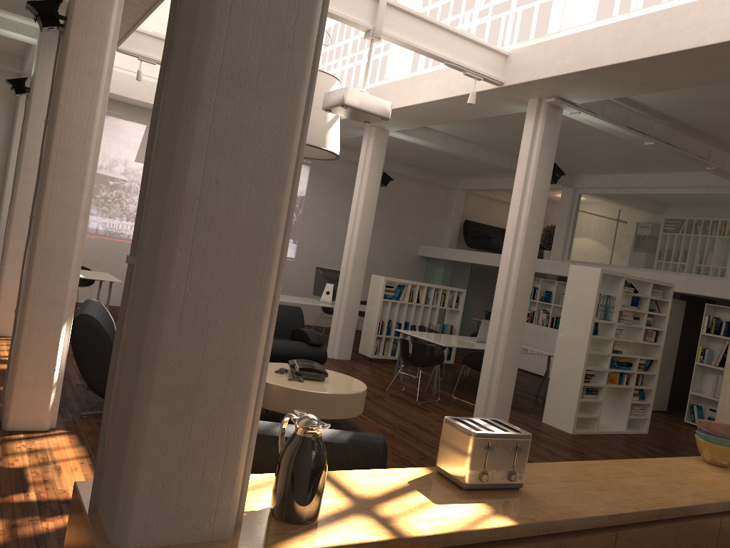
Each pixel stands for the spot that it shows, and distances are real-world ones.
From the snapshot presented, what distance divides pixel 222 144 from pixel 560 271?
14.6 meters

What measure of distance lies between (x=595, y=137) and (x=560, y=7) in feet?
10.9

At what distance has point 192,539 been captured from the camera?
212 centimetres

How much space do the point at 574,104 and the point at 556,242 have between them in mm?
7806

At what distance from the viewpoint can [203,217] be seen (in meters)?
2.02

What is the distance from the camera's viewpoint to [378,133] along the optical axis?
13.4 m

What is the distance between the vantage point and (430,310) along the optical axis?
14554 mm

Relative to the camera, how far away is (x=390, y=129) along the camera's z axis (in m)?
13.3

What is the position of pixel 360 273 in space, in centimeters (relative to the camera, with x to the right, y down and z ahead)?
(-10, -1, 1356)

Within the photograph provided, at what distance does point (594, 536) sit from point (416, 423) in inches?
241

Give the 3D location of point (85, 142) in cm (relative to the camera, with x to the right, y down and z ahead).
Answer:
(-272, -128, 616)

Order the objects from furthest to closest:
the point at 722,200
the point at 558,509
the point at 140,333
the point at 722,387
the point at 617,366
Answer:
1. the point at 722,200
2. the point at 722,387
3. the point at 617,366
4. the point at 558,509
5. the point at 140,333

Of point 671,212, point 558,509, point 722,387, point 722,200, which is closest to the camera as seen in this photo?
point 558,509

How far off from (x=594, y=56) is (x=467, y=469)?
6.33 meters

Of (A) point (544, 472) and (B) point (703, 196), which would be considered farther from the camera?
(B) point (703, 196)

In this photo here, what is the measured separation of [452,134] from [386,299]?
13.2 ft

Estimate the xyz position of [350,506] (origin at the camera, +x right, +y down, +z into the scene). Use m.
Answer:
(-0.06, 0.98, 2.66)

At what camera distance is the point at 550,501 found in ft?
10.4

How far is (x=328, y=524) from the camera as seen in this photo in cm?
245

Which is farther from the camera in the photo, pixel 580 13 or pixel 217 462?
pixel 580 13

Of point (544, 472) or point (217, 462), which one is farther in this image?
point (544, 472)

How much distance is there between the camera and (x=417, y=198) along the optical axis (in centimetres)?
2039

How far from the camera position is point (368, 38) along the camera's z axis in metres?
7.94
